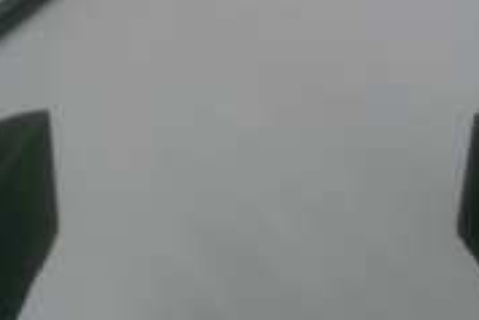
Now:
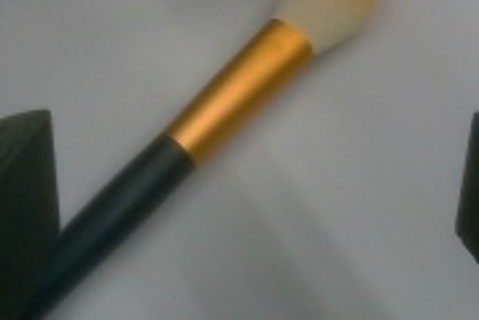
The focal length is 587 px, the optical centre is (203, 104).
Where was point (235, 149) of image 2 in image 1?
out of view
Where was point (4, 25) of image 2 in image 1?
out of view
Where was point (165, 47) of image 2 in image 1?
out of view
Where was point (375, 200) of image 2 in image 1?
out of view
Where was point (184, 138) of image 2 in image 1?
out of view
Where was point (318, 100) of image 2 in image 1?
out of view
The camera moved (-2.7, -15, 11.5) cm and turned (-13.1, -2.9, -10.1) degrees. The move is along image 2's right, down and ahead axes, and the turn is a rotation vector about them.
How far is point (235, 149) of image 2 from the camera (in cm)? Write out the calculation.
In image 1: out of view, so can't triangulate
Estimated depth: about 15.4 cm
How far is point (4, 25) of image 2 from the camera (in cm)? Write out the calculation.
In image 1: out of view, so can't triangulate
Estimated depth: about 17.3 cm
